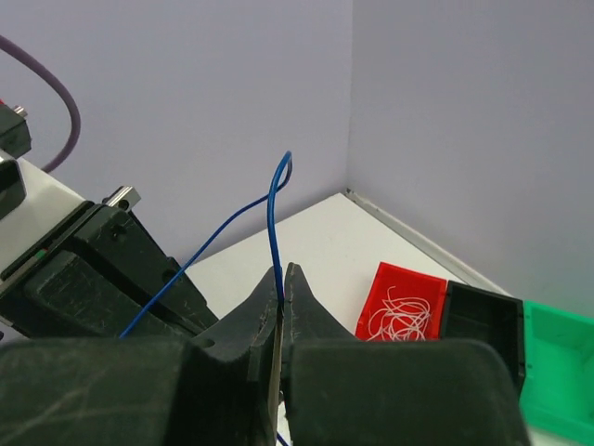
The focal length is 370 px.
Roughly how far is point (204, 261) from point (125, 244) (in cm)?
63.6

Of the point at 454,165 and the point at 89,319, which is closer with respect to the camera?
the point at 89,319

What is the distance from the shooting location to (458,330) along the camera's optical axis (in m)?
0.649

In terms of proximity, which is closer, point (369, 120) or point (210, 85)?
point (210, 85)

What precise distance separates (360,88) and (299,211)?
0.326 metres

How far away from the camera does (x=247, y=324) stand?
8.6 cm

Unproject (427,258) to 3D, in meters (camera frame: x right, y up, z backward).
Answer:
(0.275, -0.071, -0.783)

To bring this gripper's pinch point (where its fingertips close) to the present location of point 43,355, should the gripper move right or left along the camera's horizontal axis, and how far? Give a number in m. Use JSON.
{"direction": "left", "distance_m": 0.018}

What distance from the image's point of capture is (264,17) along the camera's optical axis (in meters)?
0.620

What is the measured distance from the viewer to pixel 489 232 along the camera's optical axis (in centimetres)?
68.7

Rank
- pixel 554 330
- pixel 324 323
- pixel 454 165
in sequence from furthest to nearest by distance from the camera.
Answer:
pixel 454 165, pixel 554 330, pixel 324 323

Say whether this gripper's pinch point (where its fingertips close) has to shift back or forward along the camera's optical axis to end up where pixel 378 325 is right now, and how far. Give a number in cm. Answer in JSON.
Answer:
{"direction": "forward", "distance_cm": 48.5}

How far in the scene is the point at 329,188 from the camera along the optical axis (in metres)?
0.964

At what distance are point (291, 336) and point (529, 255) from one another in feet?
2.276

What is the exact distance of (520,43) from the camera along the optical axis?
511 mm

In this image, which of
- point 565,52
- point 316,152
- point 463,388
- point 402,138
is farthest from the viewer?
point 316,152

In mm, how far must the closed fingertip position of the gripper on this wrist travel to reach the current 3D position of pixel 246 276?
624

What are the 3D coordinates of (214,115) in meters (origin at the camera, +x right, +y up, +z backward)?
(-0.152, 0.200, -0.665)

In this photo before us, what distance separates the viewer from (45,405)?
31mm

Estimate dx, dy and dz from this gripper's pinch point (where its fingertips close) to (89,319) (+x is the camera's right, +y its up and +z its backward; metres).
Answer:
(-0.085, -0.021, -0.008)

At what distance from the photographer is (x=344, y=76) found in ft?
2.602

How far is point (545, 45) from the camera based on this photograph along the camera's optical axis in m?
0.487

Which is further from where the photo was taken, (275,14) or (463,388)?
(275,14)

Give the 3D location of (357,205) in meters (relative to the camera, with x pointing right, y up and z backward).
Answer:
(0.149, 0.050, -0.926)

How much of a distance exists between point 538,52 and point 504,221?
0.280 m

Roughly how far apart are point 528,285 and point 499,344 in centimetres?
13.0

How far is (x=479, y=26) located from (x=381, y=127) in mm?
287
